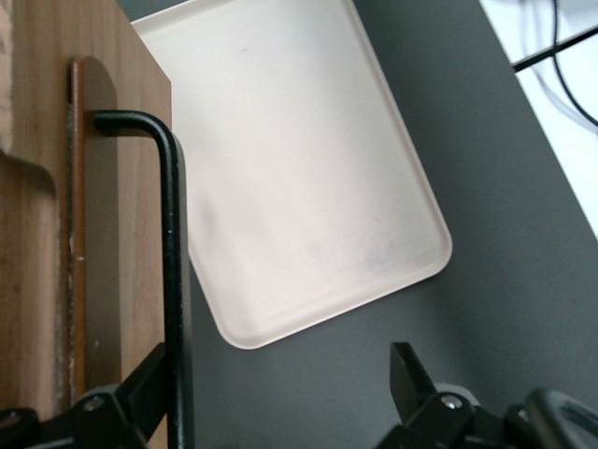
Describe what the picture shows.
A pale rectangular tray with rounded corners lies on a grey surface beside a wooden object with a black bar handle, with black gripper parts at the bottom edge.
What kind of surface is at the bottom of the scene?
A smooth, dark grey surface
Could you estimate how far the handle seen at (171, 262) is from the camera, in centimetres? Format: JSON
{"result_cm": 13.3}
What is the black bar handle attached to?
The wooden object on the left
